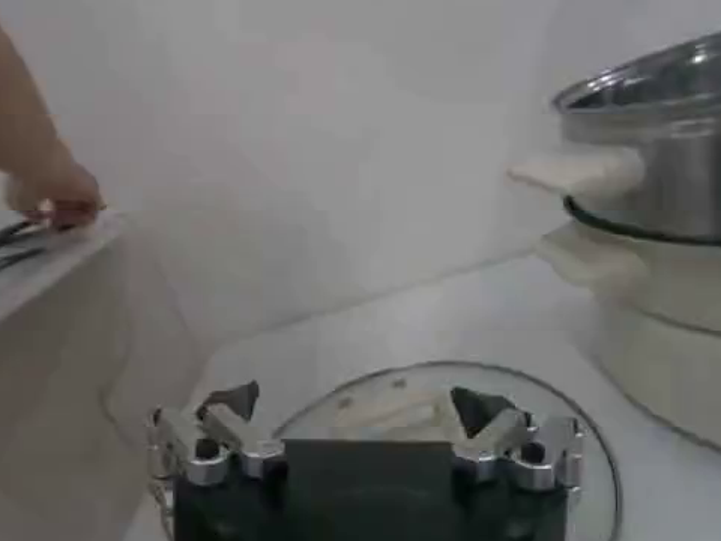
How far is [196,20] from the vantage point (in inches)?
22.07

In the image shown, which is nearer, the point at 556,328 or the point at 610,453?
the point at 610,453

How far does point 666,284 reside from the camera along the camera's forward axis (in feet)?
0.969

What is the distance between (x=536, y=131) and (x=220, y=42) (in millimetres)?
395

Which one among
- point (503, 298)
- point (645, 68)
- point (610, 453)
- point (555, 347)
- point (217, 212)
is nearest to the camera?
point (610, 453)

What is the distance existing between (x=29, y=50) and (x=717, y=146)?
68.1 centimetres

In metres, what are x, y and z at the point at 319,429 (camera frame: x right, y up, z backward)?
(-0.039, -0.145, -0.451)

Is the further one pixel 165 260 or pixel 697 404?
pixel 165 260

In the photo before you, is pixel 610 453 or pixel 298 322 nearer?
pixel 610 453

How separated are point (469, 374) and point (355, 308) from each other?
24.2 centimetres

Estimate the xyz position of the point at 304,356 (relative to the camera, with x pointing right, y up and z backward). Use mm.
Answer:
(-69, -104, -598)

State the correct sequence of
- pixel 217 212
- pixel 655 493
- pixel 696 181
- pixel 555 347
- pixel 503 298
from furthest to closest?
1. pixel 217 212
2. pixel 503 298
3. pixel 555 347
4. pixel 655 493
5. pixel 696 181

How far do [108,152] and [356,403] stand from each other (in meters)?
0.446

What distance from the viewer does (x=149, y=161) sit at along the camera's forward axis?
619 mm

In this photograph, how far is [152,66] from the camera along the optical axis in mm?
578

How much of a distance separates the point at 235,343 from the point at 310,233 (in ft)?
0.633

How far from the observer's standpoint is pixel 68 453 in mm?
537

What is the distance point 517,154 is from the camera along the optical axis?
0.628 metres

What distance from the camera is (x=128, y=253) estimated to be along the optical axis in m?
0.665

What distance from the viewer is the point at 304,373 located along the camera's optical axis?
1.851 feet

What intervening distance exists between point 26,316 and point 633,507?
0.600 metres

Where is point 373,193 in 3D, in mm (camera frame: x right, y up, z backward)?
(15, 100, -643)

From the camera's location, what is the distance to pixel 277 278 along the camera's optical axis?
68.5 centimetres
